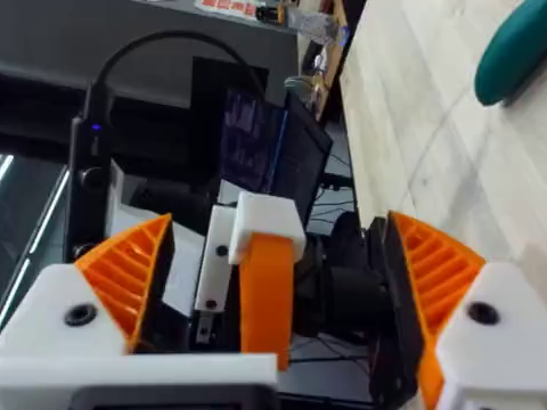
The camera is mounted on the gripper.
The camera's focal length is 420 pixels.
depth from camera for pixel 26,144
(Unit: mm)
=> 3044 mm.
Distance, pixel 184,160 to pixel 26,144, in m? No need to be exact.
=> 1.15 m.
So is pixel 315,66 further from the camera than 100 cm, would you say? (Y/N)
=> Y.
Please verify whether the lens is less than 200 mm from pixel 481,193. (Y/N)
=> N.
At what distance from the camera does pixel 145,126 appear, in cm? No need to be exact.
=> 325 cm.
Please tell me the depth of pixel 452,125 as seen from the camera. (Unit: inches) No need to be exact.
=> 15 in.
